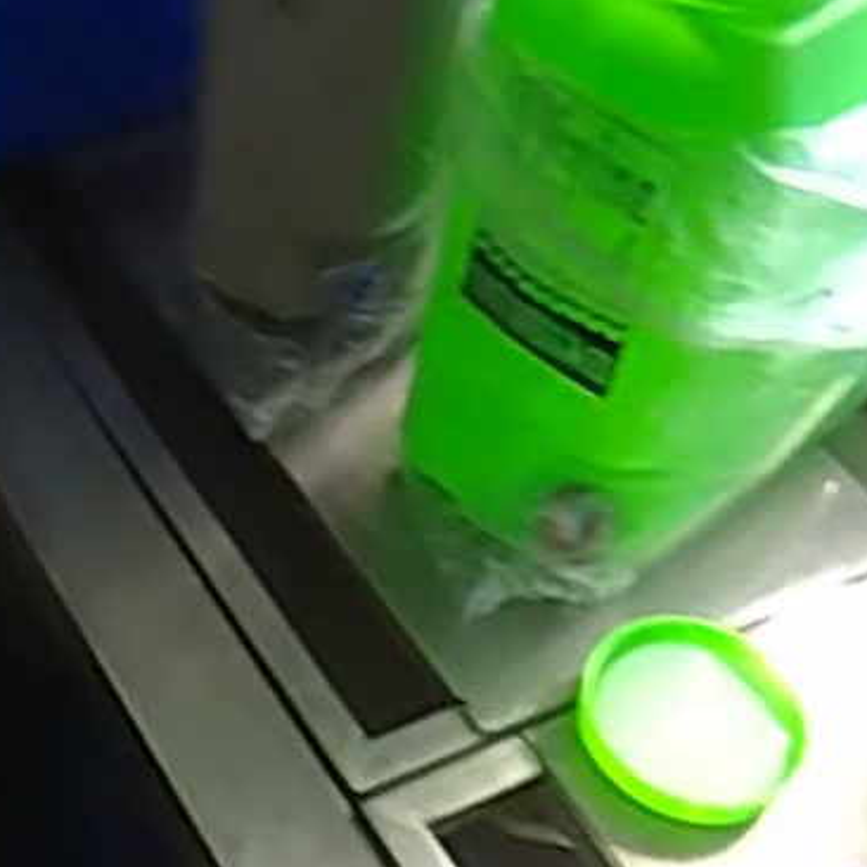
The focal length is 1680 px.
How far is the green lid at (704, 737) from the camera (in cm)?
93.0
